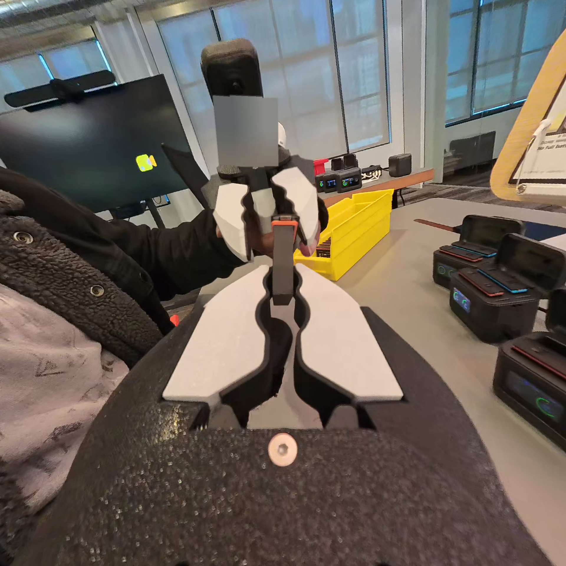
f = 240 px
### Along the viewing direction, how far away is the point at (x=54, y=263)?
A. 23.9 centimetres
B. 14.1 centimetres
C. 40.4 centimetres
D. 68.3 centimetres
A

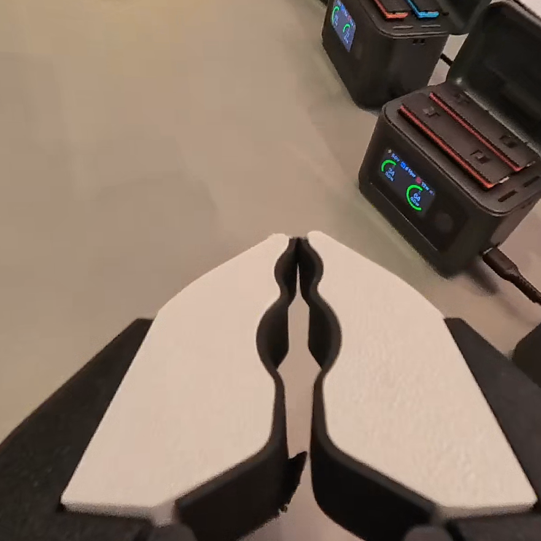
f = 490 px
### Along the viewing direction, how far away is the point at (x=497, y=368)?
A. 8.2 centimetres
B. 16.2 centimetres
A

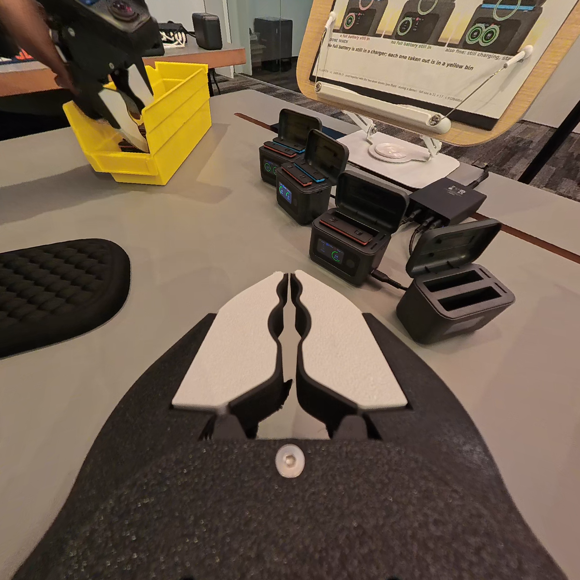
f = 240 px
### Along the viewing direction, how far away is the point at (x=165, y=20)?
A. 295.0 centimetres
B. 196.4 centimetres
A

